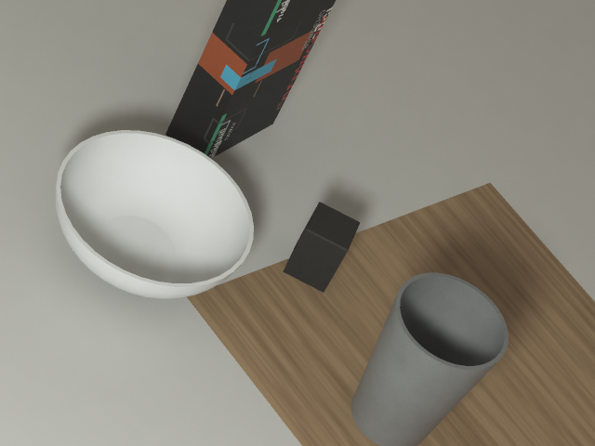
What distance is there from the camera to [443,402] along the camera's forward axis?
1.37 meters

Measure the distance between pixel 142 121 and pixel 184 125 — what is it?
1.47 inches

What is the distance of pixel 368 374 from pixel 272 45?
250mm

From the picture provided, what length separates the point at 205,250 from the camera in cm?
145.9

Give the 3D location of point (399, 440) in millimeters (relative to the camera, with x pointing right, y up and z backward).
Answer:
(69, -148, -1404)

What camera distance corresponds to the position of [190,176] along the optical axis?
147.8cm

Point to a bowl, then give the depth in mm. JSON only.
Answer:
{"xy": [152, 214], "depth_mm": 1473}

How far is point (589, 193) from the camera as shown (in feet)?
5.49

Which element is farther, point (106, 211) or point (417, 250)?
point (417, 250)

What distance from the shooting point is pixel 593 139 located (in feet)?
5.65

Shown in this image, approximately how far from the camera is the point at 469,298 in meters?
1.39

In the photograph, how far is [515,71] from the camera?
174.7 cm

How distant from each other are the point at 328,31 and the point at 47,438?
20.18 inches

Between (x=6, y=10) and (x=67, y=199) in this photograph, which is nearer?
(x=67, y=199)

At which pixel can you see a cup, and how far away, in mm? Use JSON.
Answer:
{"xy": [417, 378], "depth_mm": 1349}

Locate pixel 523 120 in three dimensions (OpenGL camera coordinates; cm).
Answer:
(18.7, 8.5, -170.7)

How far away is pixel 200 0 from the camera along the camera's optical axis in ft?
5.44

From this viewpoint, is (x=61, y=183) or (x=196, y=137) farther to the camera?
(x=196, y=137)

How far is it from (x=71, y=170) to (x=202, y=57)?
13.2cm
